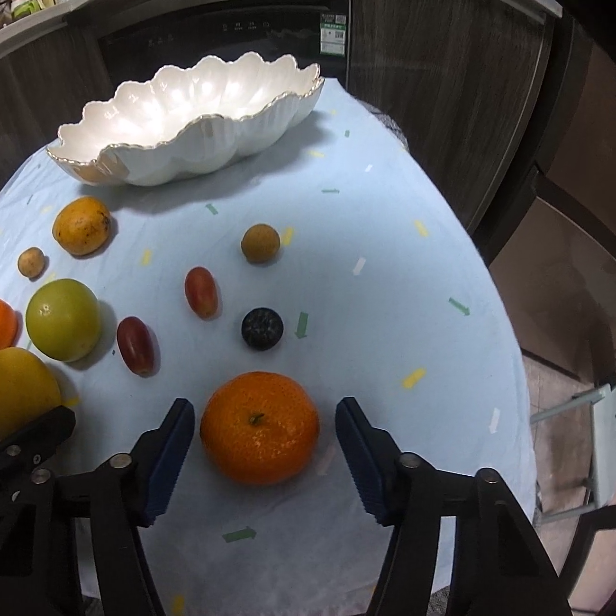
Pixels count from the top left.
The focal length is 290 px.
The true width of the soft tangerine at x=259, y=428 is 0.045 m.
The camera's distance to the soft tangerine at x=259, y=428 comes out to 0.098 m.
